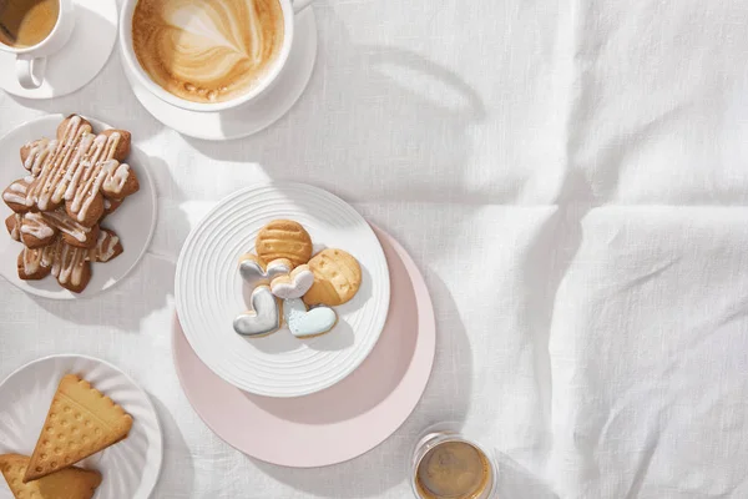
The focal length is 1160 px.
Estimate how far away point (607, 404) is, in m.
0.94
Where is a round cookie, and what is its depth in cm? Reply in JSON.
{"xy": [333, 278], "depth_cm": 89.6}
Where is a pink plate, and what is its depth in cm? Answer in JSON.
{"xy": [335, 404], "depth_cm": 92.6}
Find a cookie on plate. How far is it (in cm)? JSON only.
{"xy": [76, 428], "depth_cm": 92.8}
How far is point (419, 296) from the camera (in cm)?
91.5
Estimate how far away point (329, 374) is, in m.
0.90
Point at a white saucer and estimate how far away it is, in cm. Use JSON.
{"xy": [227, 290], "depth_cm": 91.3}
